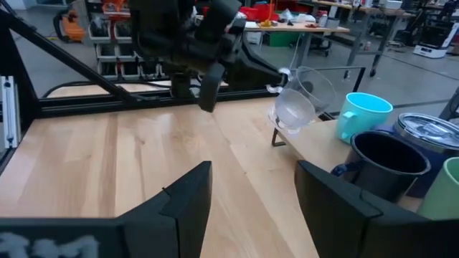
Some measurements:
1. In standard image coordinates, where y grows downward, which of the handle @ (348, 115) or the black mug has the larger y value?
the black mug
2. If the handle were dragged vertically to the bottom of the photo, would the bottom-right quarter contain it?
yes
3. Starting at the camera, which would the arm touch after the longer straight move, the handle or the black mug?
the handle
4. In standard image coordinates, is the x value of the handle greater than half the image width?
yes
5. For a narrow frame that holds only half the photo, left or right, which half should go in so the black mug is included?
right
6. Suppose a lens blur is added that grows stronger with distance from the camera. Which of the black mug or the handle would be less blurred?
the black mug
